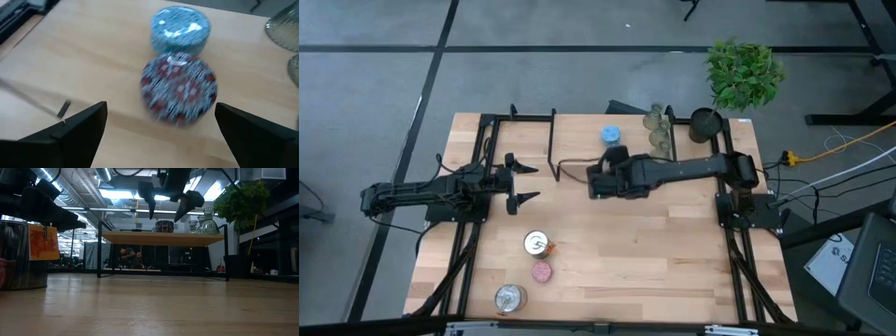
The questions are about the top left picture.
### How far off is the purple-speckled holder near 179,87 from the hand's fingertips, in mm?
Estimated at 23mm.

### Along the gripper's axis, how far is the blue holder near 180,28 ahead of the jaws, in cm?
Approx. 6.1cm.

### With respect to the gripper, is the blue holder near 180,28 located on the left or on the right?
The blue holder near 180,28? right.

